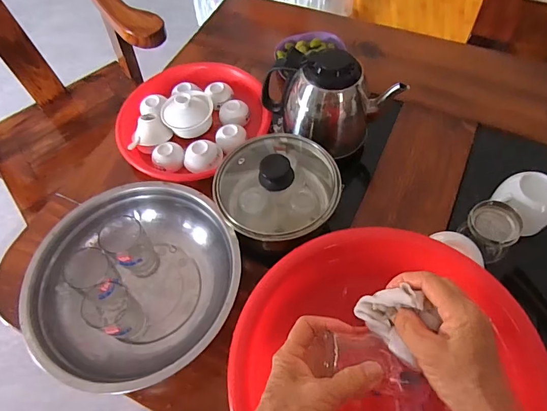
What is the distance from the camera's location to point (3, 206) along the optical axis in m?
1.47

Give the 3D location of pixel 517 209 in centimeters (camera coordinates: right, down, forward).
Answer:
(32.0, 0.5, 52.4)

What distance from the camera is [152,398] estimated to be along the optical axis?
1.550 ft

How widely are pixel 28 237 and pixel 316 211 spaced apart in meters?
0.44

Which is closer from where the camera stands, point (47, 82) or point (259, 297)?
point (259, 297)

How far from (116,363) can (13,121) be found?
105.1 centimetres

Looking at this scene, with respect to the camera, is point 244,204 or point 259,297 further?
point 244,204

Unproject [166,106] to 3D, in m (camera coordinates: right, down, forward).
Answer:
(-0.174, -0.160, 0.647)

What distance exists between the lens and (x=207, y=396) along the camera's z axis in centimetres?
48.7

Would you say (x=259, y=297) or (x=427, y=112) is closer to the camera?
(x=259, y=297)

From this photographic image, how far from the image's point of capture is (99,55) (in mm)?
2328

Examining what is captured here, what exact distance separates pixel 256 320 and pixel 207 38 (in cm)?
61.5

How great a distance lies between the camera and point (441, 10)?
151.2 centimetres

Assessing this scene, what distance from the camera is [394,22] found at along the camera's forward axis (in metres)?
1.62

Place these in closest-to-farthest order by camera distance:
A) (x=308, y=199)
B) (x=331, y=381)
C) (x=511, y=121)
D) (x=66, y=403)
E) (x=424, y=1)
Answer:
(x=331, y=381)
(x=308, y=199)
(x=511, y=121)
(x=66, y=403)
(x=424, y=1)

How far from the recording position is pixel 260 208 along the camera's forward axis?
0.52m

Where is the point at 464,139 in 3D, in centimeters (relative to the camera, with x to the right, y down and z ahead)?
(30.8, -10.7, 64.3)

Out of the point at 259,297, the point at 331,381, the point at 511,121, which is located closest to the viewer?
the point at 331,381

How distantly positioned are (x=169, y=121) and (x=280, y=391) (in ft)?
1.57

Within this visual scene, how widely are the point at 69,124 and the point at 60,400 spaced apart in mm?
822

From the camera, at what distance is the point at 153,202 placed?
57.1 cm

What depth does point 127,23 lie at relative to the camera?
97.0cm

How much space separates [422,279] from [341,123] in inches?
12.42
